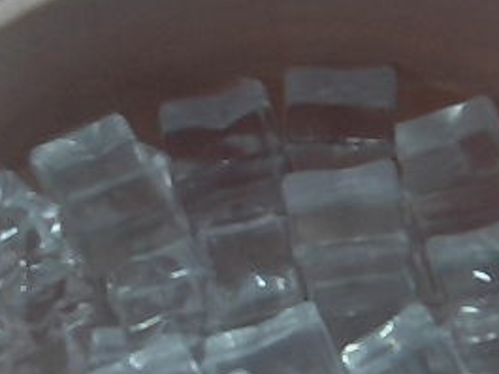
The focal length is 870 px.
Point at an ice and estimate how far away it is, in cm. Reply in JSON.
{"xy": [339, 109], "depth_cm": 17.5}
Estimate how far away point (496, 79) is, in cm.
16.7
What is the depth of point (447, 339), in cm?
16.9
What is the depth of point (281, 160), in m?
0.174
